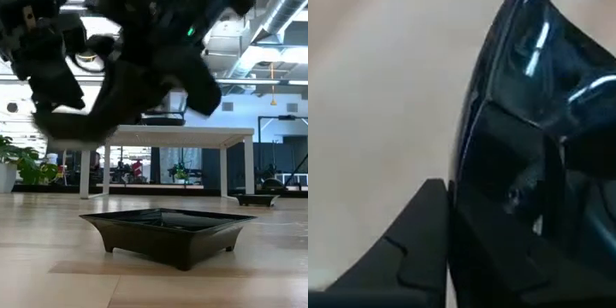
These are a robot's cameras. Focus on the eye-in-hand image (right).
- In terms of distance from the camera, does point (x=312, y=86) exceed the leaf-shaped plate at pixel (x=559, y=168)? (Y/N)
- Y
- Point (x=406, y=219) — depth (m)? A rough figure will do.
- 0.08 meters
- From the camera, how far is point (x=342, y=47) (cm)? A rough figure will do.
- 18 centimeters
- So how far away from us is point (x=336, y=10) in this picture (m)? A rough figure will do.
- 0.18 meters
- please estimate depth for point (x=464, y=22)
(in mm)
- 221 millimeters
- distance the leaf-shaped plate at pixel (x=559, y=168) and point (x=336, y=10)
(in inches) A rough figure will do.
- 5 inches
